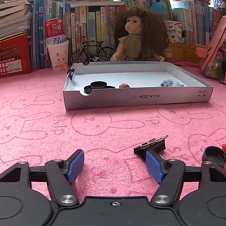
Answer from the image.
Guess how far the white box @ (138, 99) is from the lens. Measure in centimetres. 27.8 centimetres
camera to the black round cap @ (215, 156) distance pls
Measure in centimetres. 16.5 centimetres
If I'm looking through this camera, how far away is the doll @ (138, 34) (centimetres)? 48.3 centimetres
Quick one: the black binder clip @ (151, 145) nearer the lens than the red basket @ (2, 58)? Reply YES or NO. YES
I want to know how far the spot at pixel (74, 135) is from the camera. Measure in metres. 0.211 metres
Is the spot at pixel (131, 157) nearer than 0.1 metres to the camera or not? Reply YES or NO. NO
